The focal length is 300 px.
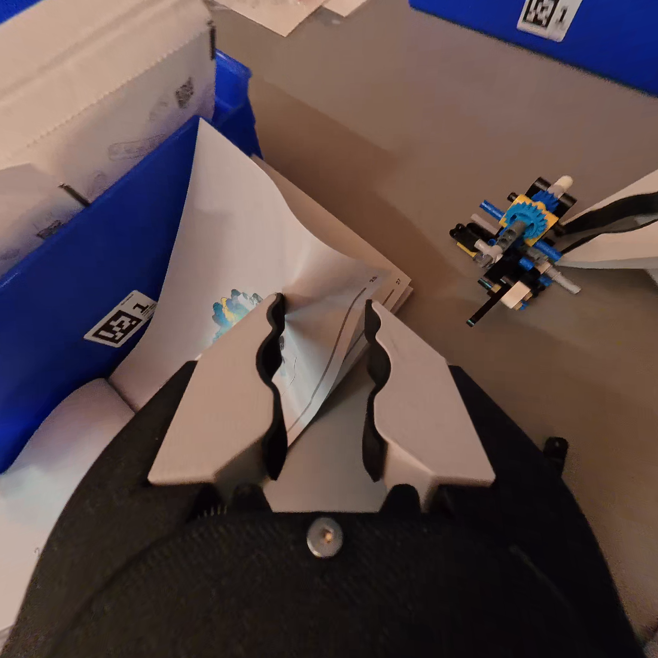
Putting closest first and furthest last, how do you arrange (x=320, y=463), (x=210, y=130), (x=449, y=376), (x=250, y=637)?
(x=250, y=637)
(x=449, y=376)
(x=210, y=130)
(x=320, y=463)

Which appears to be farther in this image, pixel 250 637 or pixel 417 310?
pixel 417 310

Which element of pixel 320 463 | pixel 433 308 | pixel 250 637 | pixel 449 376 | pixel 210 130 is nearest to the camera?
pixel 250 637

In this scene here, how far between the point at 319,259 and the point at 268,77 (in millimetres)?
275

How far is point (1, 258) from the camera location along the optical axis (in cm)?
12.4

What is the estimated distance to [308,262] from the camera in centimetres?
13.4

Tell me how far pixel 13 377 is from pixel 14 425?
0.04m

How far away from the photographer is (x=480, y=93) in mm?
265

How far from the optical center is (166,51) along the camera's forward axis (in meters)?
0.12

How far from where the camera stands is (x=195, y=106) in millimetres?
149

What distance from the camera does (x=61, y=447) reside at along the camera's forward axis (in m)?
0.19

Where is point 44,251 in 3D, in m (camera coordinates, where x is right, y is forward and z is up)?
(-0.120, 0.128, 0.033)

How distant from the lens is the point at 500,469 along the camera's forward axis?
2.52 inches

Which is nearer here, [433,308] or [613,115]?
[433,308]

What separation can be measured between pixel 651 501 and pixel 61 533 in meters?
0.26

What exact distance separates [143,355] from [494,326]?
24.3 centimetres

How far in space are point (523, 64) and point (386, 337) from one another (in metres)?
0.33

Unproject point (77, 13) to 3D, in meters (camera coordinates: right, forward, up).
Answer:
(-0.086, 0.105, 0.108)

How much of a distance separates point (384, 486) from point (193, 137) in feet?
0.70

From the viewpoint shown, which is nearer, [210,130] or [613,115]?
[210,130]

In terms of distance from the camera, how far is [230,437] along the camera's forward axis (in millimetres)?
71

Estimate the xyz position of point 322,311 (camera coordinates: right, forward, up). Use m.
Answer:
(-0.003, 0.151, 0.009)

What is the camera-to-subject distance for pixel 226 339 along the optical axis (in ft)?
0.34
